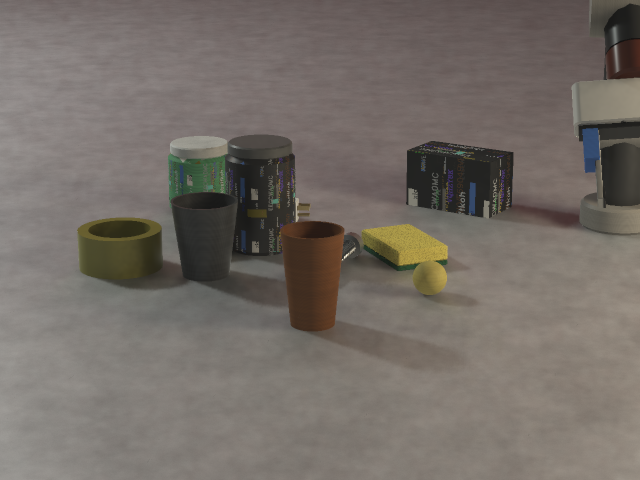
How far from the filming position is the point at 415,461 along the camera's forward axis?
1257 mm

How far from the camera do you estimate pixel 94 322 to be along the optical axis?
1593 mm

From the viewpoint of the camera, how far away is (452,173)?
6.560ft

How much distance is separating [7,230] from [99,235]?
19.7 centimetres

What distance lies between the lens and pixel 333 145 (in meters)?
2.408

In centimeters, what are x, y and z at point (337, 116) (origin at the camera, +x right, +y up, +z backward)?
(3.2, 22.4, -262.9)

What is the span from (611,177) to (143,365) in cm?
74.4

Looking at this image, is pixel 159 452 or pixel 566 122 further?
pixel 566 122

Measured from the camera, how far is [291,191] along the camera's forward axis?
71.62 inches

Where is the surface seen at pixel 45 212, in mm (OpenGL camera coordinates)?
(-383, 38, -2018)

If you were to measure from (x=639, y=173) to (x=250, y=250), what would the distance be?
52.7cm

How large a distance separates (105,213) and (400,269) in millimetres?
474

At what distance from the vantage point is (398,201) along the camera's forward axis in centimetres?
207.2

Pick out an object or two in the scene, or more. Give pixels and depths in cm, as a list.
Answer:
- ball [429,277]: 165.7 cm

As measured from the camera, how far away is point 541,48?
10.978ft

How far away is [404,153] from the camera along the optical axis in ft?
7.720

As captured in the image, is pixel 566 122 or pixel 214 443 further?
pixel 566 122

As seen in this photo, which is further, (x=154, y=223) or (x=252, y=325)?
(x=154, y=223)
